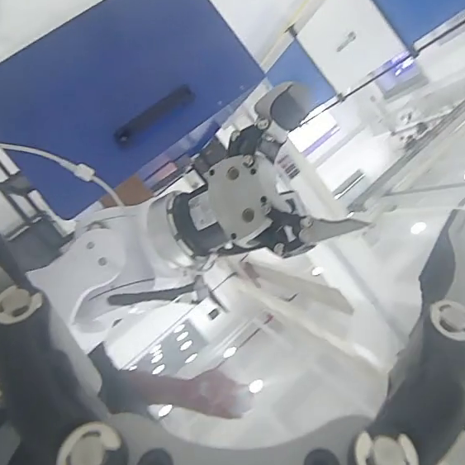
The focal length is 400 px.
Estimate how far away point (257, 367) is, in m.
7.070
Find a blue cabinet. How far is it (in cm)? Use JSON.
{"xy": [103, 91], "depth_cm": 56.4}
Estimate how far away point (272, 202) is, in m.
0.331
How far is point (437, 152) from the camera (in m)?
6.122
